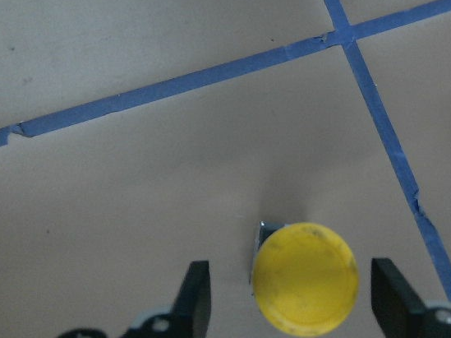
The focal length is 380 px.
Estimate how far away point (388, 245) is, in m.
0.21
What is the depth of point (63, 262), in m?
0.20
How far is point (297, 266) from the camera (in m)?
0.13
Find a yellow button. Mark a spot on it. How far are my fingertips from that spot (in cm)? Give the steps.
Where the fingertips would meet: pixel (290, 281), depth ≈ 16.0 cm
Yellow button: pixel (304, 272), depth ≈ 13.2 cm
Forward = object depth - fingertip depth = 13.2 - 16.0 = -2.8 cm
Right of the fingertips ≈ 0.3 cm
Down from the fingertips ≈ -1.4 cm
Total distance = sqrt(forward^2 + right^2 + down^2) = sqrt((-2.8)^2 + 0.3^2 + (-1.4)^2) = 3.1 cm
